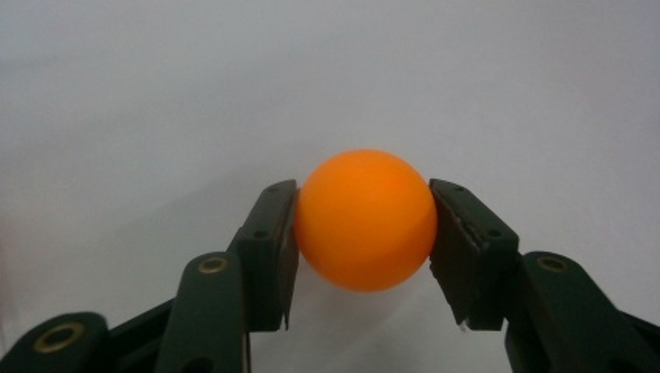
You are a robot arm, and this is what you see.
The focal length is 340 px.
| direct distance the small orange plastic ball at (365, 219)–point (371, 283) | 1.7 cm. |
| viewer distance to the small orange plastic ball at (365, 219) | 7.7 cm. |
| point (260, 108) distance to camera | 16.3 cm. |
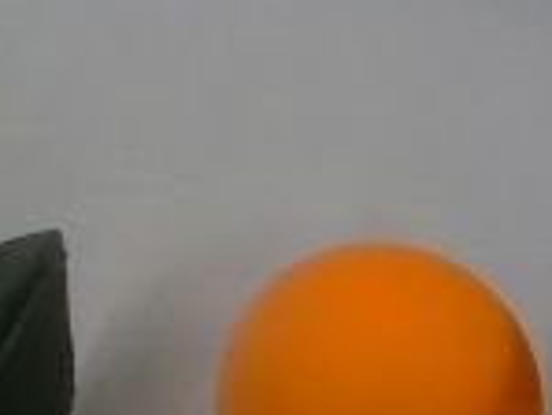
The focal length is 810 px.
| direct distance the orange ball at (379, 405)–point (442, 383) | 0.8 cm. |
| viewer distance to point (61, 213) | 13.5 cm. |
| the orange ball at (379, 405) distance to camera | 9.1 cm. |
